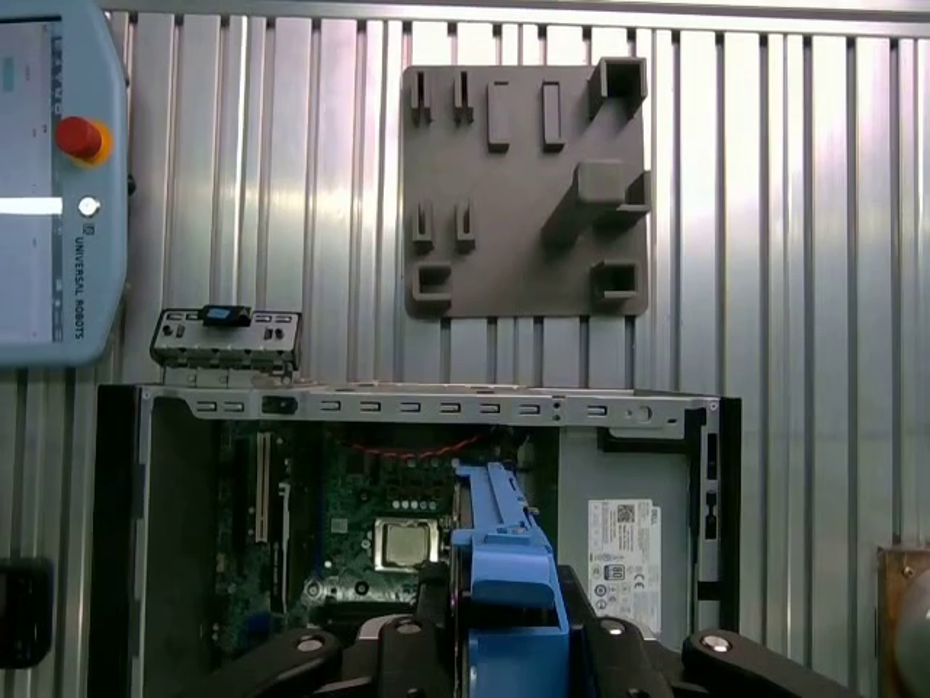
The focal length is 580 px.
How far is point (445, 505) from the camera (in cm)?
46.7
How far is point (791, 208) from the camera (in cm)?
50.6
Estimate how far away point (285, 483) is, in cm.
40.5
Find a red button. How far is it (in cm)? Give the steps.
Location: (79, 138)
Edges: (71, 154), (87, 121)
Span in pixels = sqrt((87 - 71)**2 + (154 - 121)**2) = 37 px
Actual span ~ 2.7 cm
Distance from the camera = focal length * actual span / span in pixels = 580 * 2.7 / 37 = 42.3 cm
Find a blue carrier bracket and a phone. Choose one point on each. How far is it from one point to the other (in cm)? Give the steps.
Blue carrier bracket: at (518, 660), depth ~ 11.5 cm
Phone: at (26, 588), depth ~ 46.2 cm
Difference across the image ~ 38.8 cm
Depth difference = 46.2 - 11.5 = 34.7 cm
Straight-line distance = sqrt(difference across the image**2 + depth difference**2) = sqrt(38.8**2 + 34.7**2) = 52.1 cm
